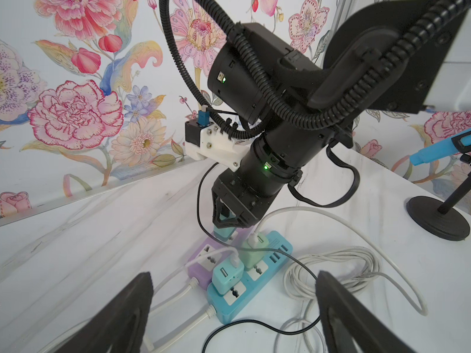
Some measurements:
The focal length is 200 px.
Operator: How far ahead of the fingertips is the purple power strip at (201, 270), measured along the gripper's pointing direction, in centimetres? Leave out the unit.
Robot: 14.7
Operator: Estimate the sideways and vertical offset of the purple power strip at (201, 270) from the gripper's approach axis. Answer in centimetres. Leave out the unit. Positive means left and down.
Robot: [5.2, 17.7]
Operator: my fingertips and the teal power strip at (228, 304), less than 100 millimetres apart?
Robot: No.
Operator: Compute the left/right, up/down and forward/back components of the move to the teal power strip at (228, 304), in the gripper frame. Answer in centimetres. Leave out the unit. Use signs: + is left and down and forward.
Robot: [0.8, 18.7, 10.4]
